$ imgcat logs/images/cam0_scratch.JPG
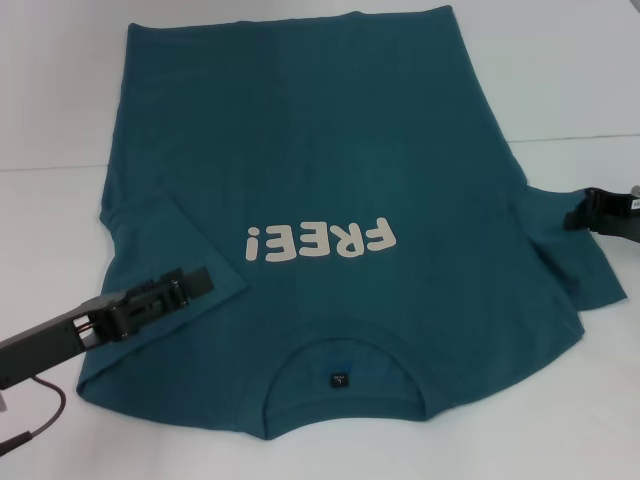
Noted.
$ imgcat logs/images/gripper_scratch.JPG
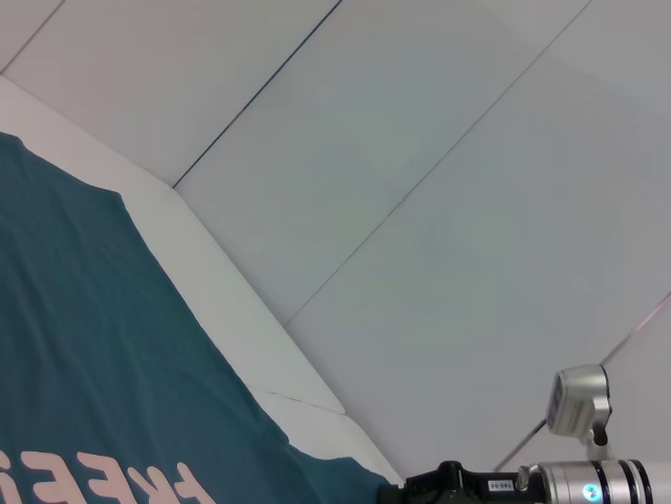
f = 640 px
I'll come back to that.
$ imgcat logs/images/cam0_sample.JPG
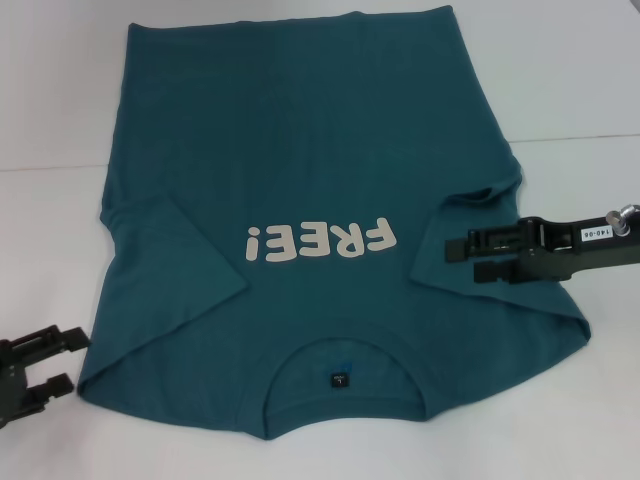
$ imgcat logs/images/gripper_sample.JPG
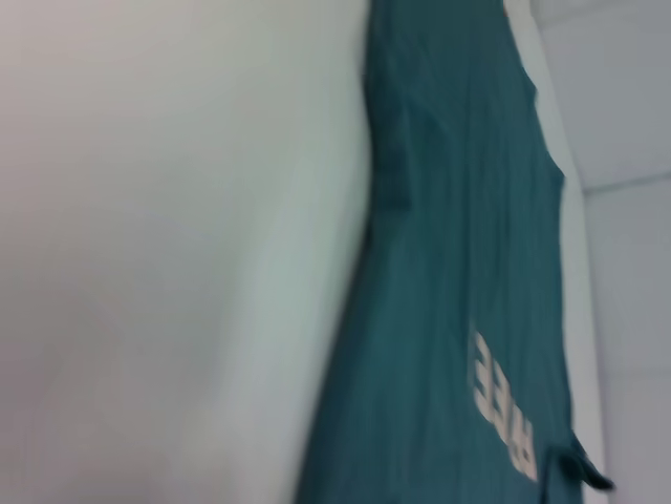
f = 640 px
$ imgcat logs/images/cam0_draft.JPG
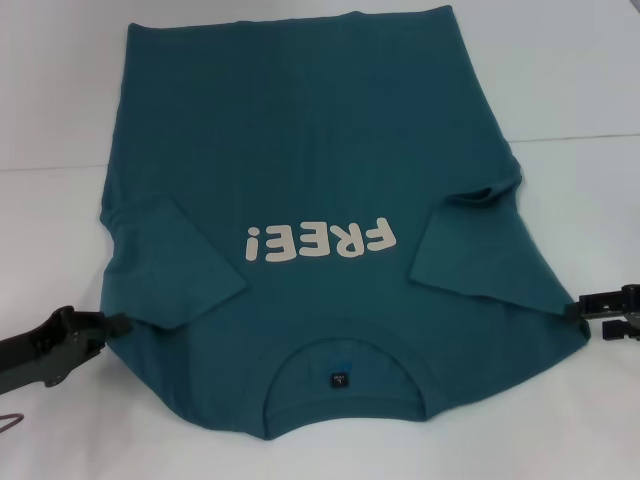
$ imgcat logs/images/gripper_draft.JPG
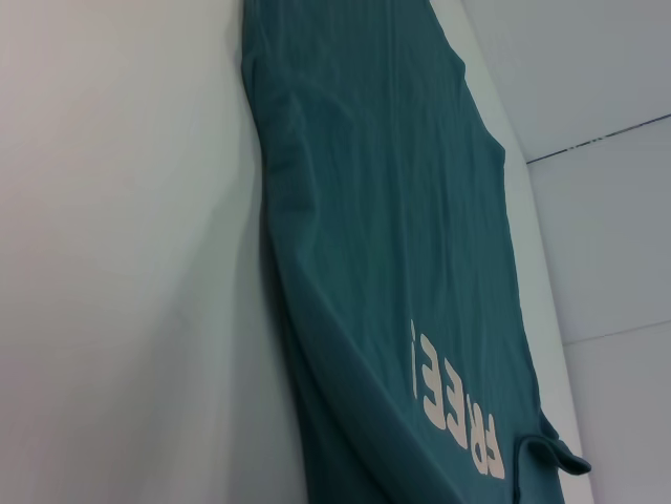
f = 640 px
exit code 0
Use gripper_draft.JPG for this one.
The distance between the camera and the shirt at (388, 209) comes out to 16 inches.
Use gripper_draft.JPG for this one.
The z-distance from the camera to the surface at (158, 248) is 8 inches.
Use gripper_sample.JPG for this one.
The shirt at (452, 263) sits 16 inches from the camera.
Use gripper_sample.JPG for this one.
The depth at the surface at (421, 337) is 13 inches.
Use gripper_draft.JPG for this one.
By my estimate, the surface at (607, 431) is 35 inches from the camera.
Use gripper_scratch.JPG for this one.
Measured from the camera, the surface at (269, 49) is 44 inches away.
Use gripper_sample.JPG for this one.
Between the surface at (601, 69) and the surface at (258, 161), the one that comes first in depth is the surface at (258, 161).
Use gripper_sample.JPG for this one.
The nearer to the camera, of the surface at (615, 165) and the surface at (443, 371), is the surface at (443, 371).
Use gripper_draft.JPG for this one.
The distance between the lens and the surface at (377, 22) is 19 inches.
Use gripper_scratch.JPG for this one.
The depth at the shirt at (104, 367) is 19 inches.
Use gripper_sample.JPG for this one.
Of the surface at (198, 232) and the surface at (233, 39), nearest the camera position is the surface at (198, 232).
